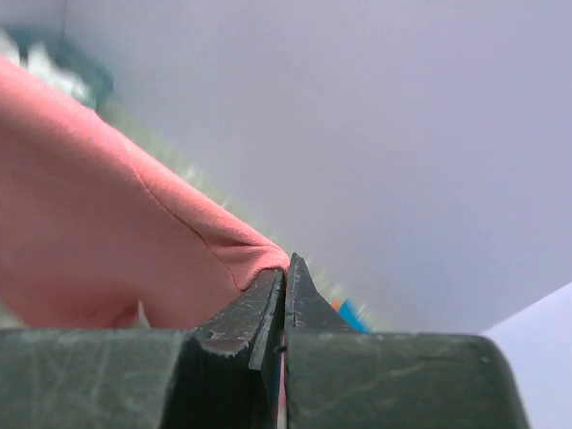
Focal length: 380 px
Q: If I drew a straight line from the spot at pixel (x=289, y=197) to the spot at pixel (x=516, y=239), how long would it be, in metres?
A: Just about 0.45 metres.
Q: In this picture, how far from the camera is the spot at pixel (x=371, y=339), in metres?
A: The camera is 0.03 metres from the spot at pixel (x=371, y=339).
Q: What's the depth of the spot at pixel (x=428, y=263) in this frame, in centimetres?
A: Depth: 74 centimetres.
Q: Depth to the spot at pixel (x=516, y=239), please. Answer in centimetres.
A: That's 62 centimetres.
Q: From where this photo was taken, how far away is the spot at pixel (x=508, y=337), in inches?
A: That's 25 inches.
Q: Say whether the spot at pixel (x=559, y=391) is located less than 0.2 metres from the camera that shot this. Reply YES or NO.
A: NO
